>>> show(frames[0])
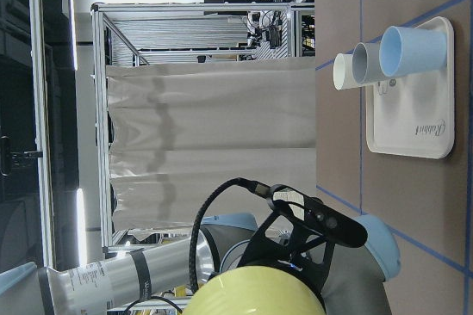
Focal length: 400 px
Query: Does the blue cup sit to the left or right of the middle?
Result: Right.
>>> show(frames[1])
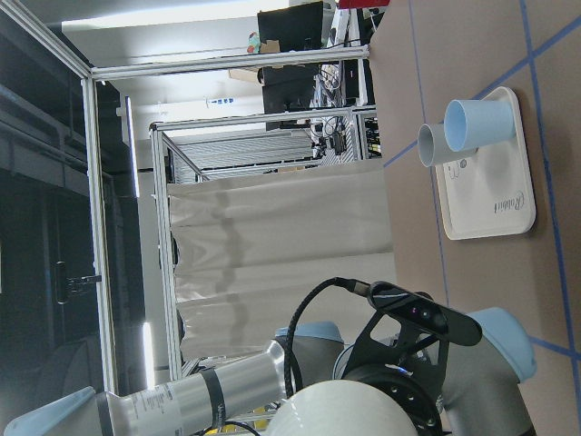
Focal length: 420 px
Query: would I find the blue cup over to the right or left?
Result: Right.
